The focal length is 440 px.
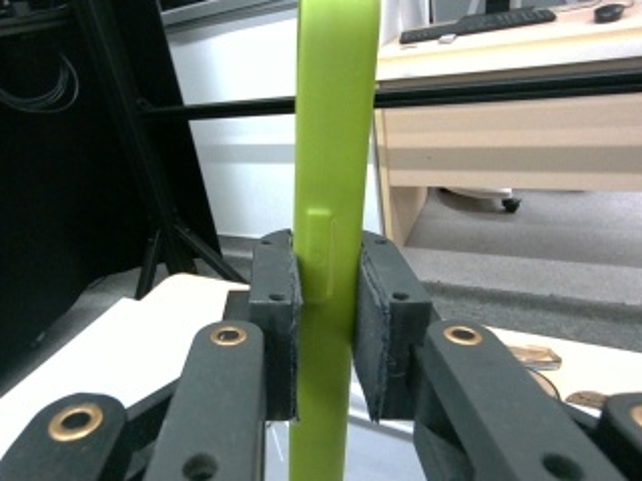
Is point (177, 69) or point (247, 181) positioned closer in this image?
point (177, 69)

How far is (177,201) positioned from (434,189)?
4.029 feet

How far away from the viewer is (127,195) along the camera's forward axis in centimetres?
156.5

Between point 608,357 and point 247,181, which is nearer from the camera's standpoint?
point 608,357

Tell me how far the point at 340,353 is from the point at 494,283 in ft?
4.94

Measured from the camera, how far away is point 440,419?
0.07 metres

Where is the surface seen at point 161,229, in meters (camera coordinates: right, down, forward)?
(-0.591, -0.041, 1.569)

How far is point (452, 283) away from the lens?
1.52 metres

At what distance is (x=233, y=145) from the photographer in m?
1.62

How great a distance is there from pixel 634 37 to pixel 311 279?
4.064 feet

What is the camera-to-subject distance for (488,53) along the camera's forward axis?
3.773 feet

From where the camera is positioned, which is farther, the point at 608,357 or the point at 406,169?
the point at 406,169

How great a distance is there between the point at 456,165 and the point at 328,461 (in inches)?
53.21

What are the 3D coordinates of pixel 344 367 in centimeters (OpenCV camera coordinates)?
(0.5, 3.0, 10.2)

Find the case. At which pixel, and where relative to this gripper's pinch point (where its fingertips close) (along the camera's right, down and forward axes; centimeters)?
[336,151], offset (0.4, -2.4, -2.8)

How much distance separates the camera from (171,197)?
1550 mm

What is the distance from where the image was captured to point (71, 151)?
1358 millimetres

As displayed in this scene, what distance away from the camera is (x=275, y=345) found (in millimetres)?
77
